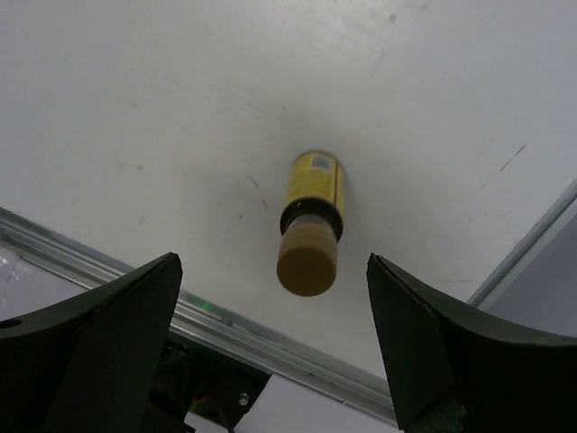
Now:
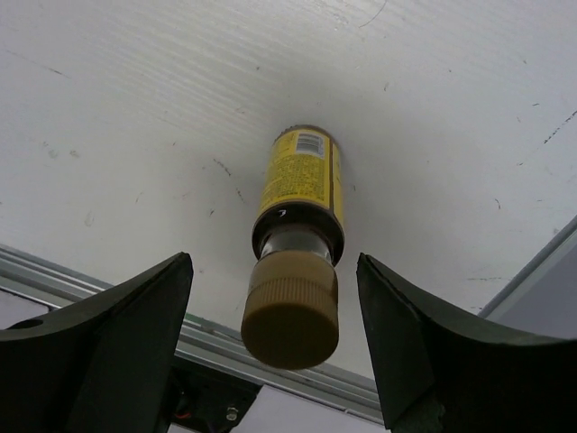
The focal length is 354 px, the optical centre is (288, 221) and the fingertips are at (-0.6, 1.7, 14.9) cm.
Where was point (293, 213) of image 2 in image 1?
[309, 205]
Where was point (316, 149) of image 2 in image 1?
[326, 167]
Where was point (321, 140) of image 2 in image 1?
[330, 161]
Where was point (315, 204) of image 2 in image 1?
[325, 200]
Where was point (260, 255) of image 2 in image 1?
[284, 235]
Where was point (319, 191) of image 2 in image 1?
[327, 192]
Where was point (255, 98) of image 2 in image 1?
[280, 129]
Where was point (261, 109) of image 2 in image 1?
[285, 138]
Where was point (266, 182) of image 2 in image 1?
[289, 188]
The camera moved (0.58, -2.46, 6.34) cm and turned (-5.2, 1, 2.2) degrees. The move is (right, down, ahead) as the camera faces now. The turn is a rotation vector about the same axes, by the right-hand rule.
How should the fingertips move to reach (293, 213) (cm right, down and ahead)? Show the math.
Same point in image 1: (309, 205)
Lens distortion: small
Corrected for the turn = (309, 205) rotated by (5.2, -1, -2.2) degrees = (302, 172)
Parallax in y = 172 − 213 = -41 px
Pixels from centre = 172 − 221 = -49 px
Depth = (focal length × move down − pixels from centre × move ahead) ÷ parallax = (354 × (-2.46) − (-49) × 6.34) ÷ (-41) = (-870.84 − (-310.66)) ÷ (-41) = -560.18 ÷ (-41) = 13.7 cm
Right of the camera = (x − centre x) × depth ÷ focal length = (293 − 288) × 13.7 ÷ 354 = 0.2 cm
Down from the camera = (y − centre y) × depth ÷ focal length = (213 − 221) × 13.7 ÷ 354 = -0.3 cm
From the fingertips = (right, down, depth) − fingertips = (0.2, -0.3, 13.7) − (-0.6, 1.7, 14.9) = (0.8, -2.0, -1.2) cm
Is that point where the fingertips would close? no
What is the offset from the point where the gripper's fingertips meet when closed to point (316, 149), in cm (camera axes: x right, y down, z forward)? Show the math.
Same point in image 1: (326, 167)
Lens distortion: small
Corrected for the turn = (326, 167) rotated by (5.2, -1, -2.2) degrees = (318, 132)
Parallax in y = 132 − 149 = -17 px
Pixels from centre = 132 − 221 = -89 px
Depth = (focal length × move down − pixels from centre × move ahead) ÷ parallax = (354 × (-2.46) − (-89) × 6.34) ÷ (-17) = (-870.84 − (-564.26)) ÷ (-17) = -306.58 ÷ (-17) = 18.0 cm
Right of the camera = (x − centre x) × depth ÷ focal length = (316 − 288) × 18.0 ÷ 354 = 1.4 cm
Down from the camera = (y − centre y) × depth ÷ focal length = (149 − 221) × 18.0 ÷ 354 = -3.7 cm
From the fingertips = (right, down, depth) − fingertips = (1.4, -3.7, 18.0) − (-0.6, 1.7, 14.9) = (2.0, -5.4, 3.1) cm
Is that point where the fingertips would close? no
